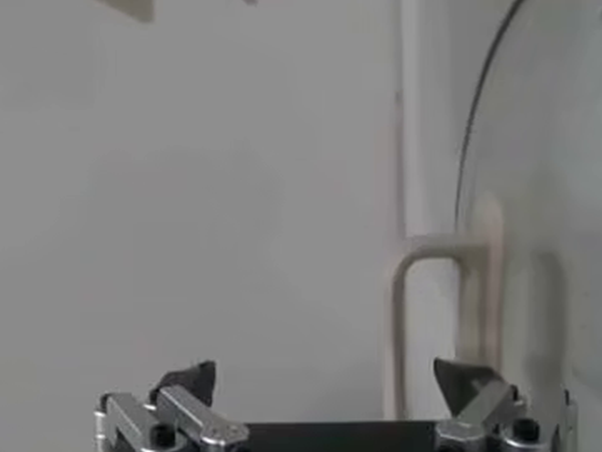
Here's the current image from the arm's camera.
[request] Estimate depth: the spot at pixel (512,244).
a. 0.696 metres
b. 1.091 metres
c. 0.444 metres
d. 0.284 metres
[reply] d
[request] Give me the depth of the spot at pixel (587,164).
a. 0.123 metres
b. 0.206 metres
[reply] b
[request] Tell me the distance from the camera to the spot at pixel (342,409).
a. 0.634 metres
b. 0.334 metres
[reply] a
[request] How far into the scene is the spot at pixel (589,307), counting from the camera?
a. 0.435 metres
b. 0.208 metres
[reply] b
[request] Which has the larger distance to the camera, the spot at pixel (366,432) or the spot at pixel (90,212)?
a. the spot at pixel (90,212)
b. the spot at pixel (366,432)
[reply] a
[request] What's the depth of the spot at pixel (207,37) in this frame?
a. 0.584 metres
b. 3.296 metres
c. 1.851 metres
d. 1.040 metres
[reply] a
